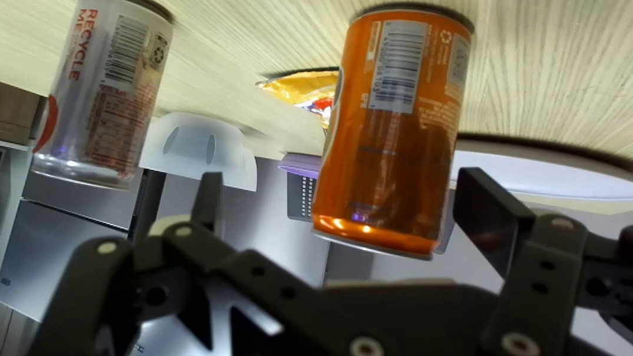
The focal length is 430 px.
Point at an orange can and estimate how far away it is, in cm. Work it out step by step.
Position in the image: (379, 199)
Edge pixels: (371, 250), (413, 3)
Apparent size = √((413 - 371)² + (250 - 3)²) = 251 px
Real size ≈ 9.4 cm
Distance = focal length × real size / apparent size = 430 × 9.4 / 251 = 16.1 cm
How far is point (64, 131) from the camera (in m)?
0.204
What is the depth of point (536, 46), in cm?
17.2
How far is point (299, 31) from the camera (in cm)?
21.0
